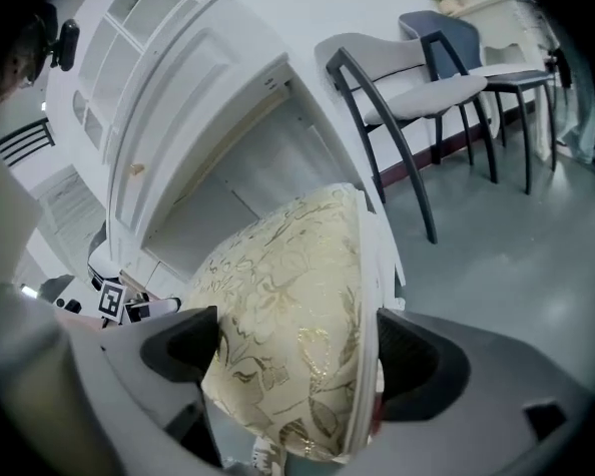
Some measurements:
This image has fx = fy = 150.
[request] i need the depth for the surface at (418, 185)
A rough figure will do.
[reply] 14 inches
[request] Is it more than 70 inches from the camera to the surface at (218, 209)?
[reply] no
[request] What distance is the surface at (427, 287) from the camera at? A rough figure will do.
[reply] 14 inches
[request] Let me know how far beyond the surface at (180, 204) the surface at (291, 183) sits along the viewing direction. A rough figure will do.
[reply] 11 inches
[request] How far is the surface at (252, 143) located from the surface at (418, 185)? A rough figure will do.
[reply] 29 inches
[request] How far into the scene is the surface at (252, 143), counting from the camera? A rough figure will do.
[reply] 26 inches
